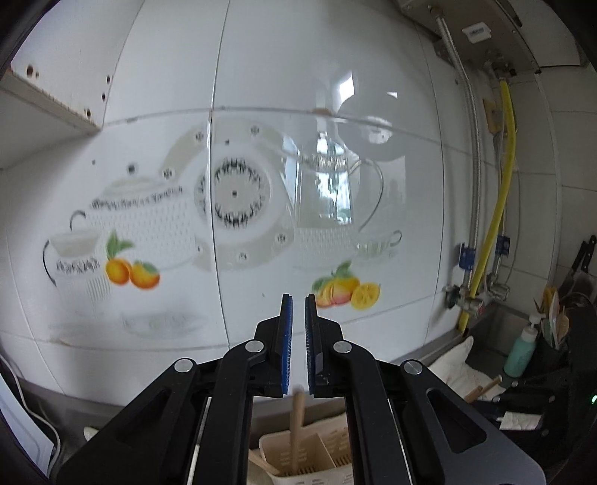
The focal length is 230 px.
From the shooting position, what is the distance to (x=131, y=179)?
16.9 cm

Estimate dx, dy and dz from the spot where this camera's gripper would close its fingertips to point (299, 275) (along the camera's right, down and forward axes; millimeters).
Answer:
(-1, 1, 114)

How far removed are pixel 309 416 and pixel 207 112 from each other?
0.38 meters

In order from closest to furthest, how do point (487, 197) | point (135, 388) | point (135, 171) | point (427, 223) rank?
point (135, 171)
point (135, 388)
point (427, 223)
point (487, 197)

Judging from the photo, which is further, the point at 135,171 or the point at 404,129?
the point at 404,129

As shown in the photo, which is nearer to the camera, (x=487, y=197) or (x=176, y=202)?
(x=176, y=202)

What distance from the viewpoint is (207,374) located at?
68 millimetres

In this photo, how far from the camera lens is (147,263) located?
0.19m

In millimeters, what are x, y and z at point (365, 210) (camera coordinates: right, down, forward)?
(76, -36, 260)

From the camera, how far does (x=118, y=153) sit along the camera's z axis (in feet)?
0.52

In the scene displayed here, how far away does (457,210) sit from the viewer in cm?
32.6

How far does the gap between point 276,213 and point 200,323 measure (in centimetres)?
14.1

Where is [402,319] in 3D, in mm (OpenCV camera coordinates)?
(157, 121, 317)

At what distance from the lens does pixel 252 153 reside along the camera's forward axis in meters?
0.21

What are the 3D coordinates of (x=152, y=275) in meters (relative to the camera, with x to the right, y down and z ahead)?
(-0.147, 0.033, 0.192)

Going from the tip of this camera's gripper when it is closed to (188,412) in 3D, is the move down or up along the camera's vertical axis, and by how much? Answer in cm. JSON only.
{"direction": "down", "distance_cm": 1.6}

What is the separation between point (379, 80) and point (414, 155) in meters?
0.12

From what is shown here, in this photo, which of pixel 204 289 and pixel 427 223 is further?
pixel 427 223

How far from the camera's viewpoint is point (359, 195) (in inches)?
10.00

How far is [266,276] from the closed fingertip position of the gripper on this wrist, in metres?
0.11

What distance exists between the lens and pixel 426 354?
0.34 metres

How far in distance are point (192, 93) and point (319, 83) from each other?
13.8cm

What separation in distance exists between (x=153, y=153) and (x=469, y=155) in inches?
19.19

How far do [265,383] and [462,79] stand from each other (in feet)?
1.41

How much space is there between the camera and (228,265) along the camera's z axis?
8.56 inches

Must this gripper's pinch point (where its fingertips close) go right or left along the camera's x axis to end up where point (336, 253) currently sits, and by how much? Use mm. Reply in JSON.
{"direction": "right", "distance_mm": 40}

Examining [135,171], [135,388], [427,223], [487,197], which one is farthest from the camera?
[487,197]
